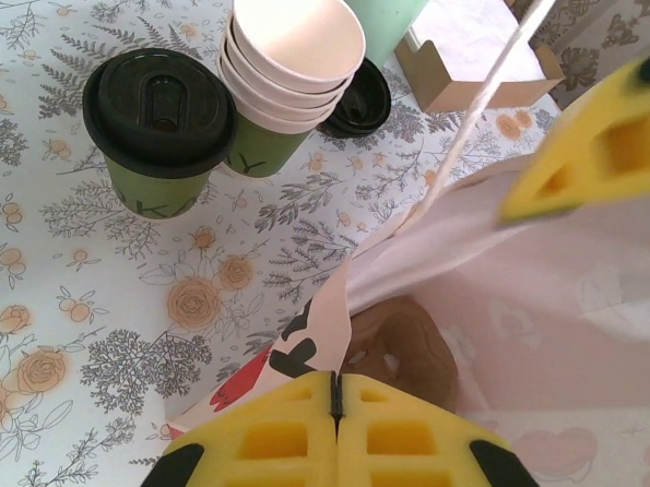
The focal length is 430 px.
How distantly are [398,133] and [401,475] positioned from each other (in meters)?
0.459

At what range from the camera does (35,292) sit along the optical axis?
0.966 feet

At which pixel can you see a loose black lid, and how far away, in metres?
(359, 96), 0.453 metres

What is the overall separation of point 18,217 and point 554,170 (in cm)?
34.8

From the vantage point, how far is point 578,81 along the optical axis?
661mm

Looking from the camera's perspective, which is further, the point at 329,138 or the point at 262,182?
the point at 329,138

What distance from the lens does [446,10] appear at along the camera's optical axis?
54.1 cm

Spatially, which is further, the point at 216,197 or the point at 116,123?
the point at 216,197

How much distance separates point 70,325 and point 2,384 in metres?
0.050

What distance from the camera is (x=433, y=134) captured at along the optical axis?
50.5 cm

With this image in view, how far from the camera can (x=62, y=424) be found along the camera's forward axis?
10.79 inches

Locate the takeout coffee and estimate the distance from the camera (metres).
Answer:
[160,120], 0.246 metres

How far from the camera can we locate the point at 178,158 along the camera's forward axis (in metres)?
0.249

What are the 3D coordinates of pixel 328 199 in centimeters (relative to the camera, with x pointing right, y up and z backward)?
(0.3, 4.3, -41.5)

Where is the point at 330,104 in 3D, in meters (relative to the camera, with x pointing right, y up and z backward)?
(0.004, 0.095, -0.290)

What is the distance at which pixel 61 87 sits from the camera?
35.4 centimetres

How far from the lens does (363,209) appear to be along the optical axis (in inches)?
16.79

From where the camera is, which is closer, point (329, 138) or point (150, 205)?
point (150, 205)
